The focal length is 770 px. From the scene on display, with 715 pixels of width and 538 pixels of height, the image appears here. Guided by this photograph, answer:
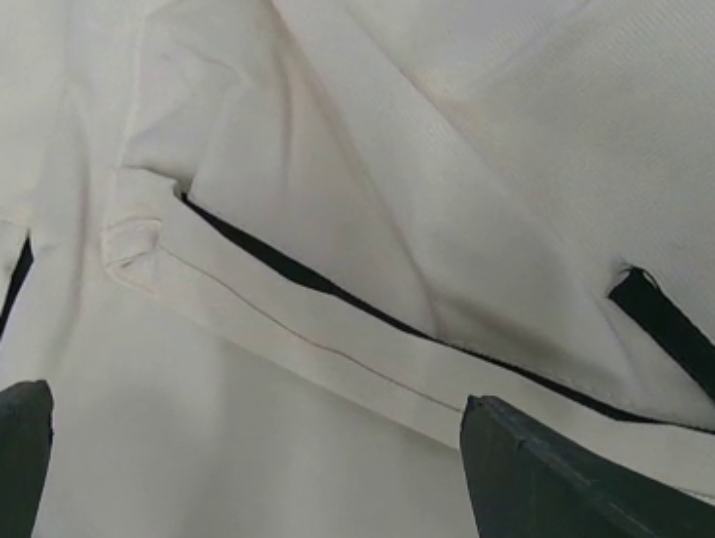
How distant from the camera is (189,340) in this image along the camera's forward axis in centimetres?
23.5

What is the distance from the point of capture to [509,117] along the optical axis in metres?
0.19

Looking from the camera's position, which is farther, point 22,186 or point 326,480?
point 22,186

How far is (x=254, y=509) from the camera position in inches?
8.70

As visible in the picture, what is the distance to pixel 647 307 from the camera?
0.17 meters

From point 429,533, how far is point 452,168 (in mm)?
99

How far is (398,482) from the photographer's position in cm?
21.2

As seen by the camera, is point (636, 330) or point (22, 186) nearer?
point (636, 330)

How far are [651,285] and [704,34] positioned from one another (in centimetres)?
5.4

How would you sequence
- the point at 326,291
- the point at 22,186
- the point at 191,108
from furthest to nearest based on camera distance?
the point at 22,186 > the point at 191,108 > the point at 326,291

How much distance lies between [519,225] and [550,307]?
20 millimetres

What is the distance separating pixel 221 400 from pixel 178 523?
0.04 metres

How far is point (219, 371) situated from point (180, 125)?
7.6 cm

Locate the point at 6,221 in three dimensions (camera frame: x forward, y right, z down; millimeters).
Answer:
(262, -126, -17)

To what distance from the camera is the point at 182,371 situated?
0.770ft

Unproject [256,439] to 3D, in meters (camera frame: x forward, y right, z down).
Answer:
(0.224, -0.030, 0.051)

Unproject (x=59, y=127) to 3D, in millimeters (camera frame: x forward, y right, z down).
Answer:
(262, -105, -50)

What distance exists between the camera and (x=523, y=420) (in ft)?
0.42

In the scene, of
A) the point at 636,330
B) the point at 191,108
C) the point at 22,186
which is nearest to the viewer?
the point at 636,330

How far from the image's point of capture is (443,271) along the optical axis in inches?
7.64

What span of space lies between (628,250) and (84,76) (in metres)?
0.18

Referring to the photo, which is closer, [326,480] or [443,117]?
[443,117]

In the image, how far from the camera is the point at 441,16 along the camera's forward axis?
198 mm
